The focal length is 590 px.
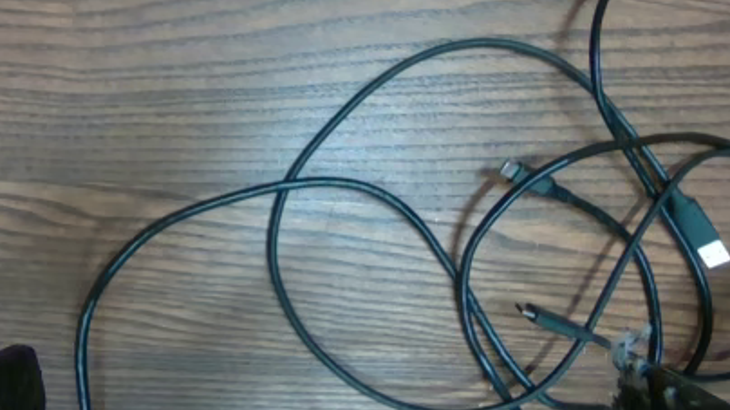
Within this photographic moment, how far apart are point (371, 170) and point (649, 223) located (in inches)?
5.86

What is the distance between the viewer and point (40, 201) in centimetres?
25.0

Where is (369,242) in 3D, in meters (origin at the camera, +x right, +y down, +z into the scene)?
(0.002, 0.018, 0.283)

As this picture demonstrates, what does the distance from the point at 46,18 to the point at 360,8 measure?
143 millimetres

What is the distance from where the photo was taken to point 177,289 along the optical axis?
0.864ft

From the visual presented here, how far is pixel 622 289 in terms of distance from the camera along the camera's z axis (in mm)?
314

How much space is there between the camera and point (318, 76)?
0.276m

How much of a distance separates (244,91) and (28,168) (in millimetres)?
101

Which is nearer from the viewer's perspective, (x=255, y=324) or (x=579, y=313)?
(x=255, y=324)

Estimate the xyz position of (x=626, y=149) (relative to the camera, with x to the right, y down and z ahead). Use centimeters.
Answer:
(13.5, -2.9, 30.8)

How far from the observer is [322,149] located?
277 mm

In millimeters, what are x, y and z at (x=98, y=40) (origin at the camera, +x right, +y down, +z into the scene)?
(-120, -74, 254)

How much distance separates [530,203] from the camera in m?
0.302

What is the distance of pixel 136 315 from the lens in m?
0.259

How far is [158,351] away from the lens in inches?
10.30

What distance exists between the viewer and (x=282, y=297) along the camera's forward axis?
271 millimetres

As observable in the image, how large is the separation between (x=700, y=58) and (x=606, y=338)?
0.527ft

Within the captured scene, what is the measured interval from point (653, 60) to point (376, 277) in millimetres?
189

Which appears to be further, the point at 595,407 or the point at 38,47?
the point at 595,407

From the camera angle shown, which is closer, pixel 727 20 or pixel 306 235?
pixel 306 235

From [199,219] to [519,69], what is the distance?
17.5 centimetres
